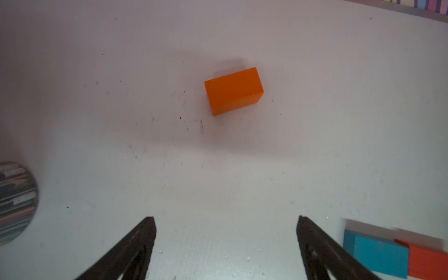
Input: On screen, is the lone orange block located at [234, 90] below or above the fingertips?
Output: Above.
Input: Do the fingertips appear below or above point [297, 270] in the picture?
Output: Above.
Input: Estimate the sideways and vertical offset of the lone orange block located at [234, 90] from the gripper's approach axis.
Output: Right: 10 millimeters, up: 54 millimeters.
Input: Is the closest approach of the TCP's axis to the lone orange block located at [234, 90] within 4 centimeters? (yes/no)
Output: no
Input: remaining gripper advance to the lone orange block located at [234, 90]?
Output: About 108 millimeters.
